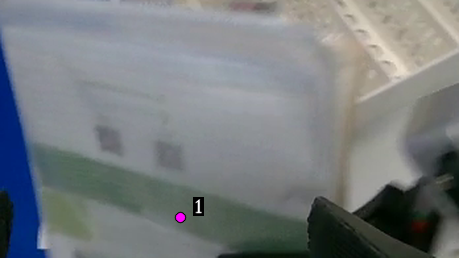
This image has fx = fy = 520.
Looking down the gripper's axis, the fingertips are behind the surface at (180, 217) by 8 centimeters.
